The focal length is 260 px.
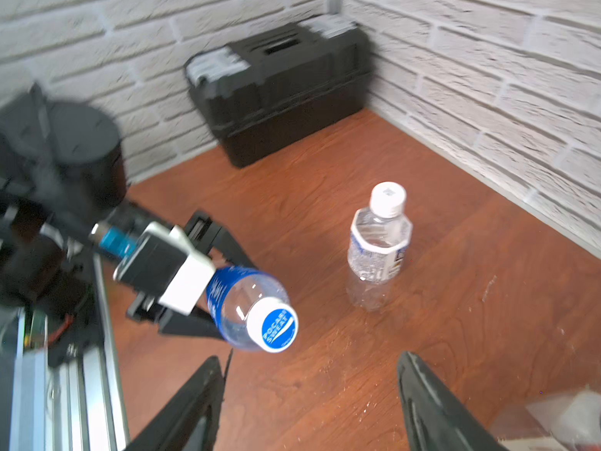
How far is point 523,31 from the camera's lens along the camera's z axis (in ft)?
1.231

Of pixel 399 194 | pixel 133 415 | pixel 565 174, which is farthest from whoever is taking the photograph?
pixel 565 174

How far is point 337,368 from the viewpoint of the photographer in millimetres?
355

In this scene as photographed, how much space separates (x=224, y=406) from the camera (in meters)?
0.346

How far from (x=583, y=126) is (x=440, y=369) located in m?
0.400

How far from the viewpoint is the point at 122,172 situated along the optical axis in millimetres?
202

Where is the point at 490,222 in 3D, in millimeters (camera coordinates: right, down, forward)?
(352, -5, 461)

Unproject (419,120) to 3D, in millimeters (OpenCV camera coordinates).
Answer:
(285, -234, 601)

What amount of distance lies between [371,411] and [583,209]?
470 millimetres

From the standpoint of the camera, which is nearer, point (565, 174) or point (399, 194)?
point (399, 194)

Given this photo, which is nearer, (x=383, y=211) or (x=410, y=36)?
(x=383, y=211)

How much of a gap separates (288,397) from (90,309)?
1.130 ft

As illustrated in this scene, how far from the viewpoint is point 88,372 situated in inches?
15.34

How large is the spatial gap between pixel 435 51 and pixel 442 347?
1.664 feet

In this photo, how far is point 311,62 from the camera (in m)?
0.541

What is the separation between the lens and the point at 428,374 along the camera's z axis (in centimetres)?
7.8

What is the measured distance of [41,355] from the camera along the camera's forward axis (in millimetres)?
408

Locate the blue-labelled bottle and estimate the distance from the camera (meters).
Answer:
[245, 302], 0.173 meters
